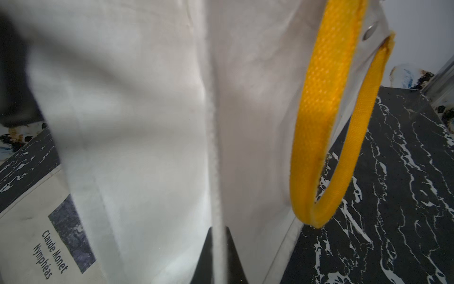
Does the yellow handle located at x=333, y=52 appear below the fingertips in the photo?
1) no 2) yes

1) no

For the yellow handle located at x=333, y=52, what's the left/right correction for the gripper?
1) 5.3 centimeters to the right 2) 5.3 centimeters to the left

1) 5.3 centimeters to the right

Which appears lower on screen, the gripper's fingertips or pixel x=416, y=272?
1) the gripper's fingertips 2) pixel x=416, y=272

2) pixel x=416, y=272

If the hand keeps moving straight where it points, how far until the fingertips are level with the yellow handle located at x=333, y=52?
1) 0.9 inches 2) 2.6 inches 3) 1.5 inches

1) 0.9 inches

